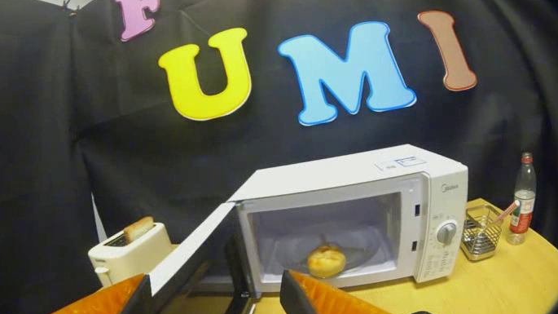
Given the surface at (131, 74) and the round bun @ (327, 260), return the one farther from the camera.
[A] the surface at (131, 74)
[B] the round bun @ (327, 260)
[A]
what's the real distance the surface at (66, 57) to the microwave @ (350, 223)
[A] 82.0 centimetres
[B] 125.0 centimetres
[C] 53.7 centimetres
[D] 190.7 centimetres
[B]
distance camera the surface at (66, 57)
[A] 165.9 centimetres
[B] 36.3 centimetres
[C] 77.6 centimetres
[C]
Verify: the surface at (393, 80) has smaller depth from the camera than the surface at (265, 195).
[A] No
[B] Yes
[A]
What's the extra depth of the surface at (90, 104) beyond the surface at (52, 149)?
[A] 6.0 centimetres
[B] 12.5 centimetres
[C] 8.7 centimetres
[B]
